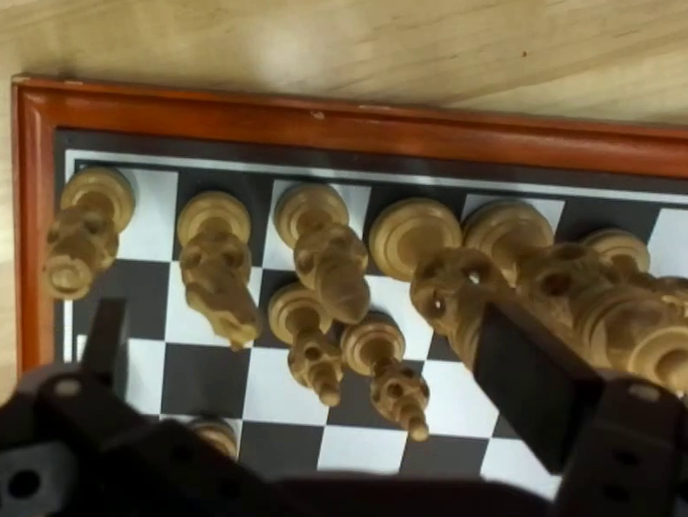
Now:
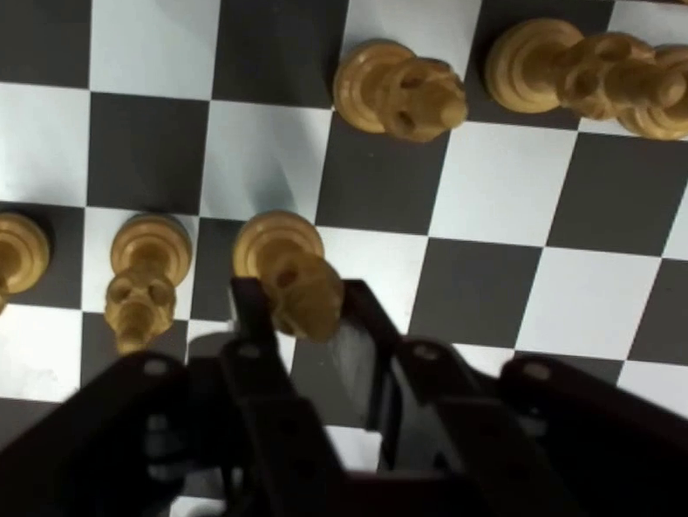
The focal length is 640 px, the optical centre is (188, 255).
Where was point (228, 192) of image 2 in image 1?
[263, 405]
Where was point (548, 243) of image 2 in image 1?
[493, 436]
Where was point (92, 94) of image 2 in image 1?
[167, 344]
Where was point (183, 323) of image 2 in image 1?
hidden
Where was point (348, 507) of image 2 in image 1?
on the gripper
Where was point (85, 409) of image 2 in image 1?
on the gripper
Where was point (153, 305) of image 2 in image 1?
hidden
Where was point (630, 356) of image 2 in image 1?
hidden
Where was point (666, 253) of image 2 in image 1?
hidden
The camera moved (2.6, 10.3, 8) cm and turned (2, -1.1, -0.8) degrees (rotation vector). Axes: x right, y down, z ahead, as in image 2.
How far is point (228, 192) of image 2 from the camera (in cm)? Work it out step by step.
In image 1: (263, 405)
Lens distortion: small
Corrected for the turn = (263, 405) rotated by (-2, 1.1, 0.8) degrees = (274, 430)
Disparity in y = 430 - 192 = 238 px
Pixels from centre = 430 - 255 = 175 px
Depth = (focal length × move down - pixels from centre × move ahead) / disparity = (640 × 10.3 - 175 × 8) / 238 = (6592 - 1400) / 238 = 5192 / 238 = 21.8 cm
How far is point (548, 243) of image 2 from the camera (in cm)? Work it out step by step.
In image 1: (493, 436)
Lens distortion: small
Corrected for the turn = (493, 436) rotated by (-2, 1.1, 0.8) degrees = (509, 467)
Disparity in y = 467 - 243 = 224 px
Pixels from centre = 467 - 255 = 212 px
Depth = (focal length × move down - pixels from centre × move ahead) / disparity = (640 × 10.3 - 212 × 8) / 224 = (6592 - 1696) / 224 = 4896 / 224 = 21.9 cm
